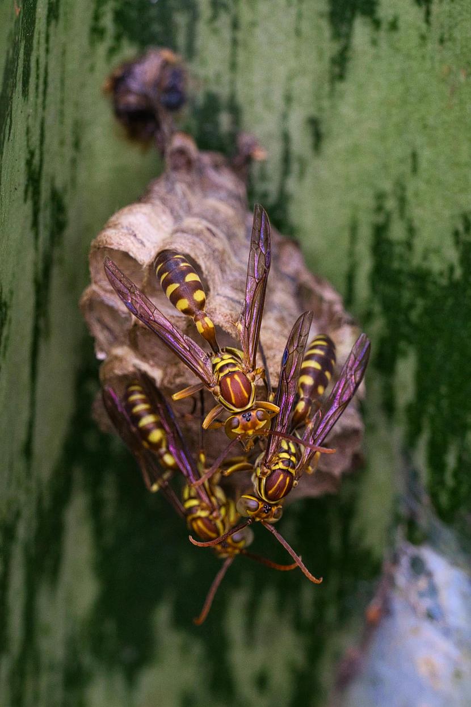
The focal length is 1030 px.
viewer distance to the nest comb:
0.097 metres
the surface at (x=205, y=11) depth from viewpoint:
0.110 metres
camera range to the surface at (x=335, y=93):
0.111 metres
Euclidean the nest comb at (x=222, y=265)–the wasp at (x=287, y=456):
0.019 metres
